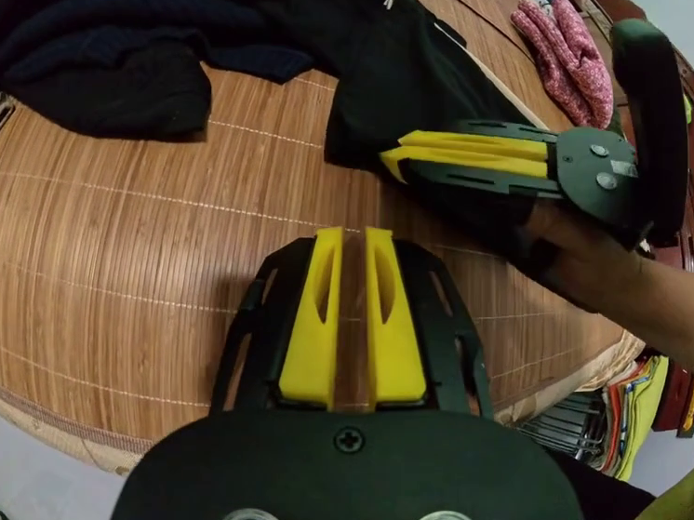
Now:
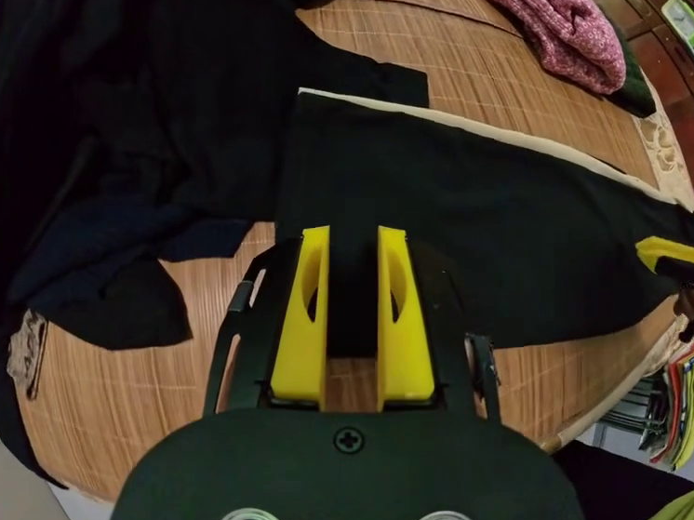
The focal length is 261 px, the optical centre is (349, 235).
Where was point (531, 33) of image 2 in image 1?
[543, 61]
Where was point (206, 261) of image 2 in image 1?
[252, 79]
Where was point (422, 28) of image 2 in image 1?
[465, 18]
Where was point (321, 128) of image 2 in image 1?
[388, 31]
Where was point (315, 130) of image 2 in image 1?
[383, 31]
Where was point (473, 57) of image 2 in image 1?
[497, 54]
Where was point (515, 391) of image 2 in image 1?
[509, 321]
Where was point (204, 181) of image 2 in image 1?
[292, 7]
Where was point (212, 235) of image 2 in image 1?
[271, 58]
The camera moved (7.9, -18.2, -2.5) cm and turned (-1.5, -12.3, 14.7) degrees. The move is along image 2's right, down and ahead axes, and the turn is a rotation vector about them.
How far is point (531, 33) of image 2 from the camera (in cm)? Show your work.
Match in image 1: (543, 61)
Lens distortion: too large to triangulate
Depth by eye: about 45.0 cm
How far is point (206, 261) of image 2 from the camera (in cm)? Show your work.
Match in image 1: (252, 79)
Lens distortion: too large to triangulate
Depth by eye: about 28.5 cm
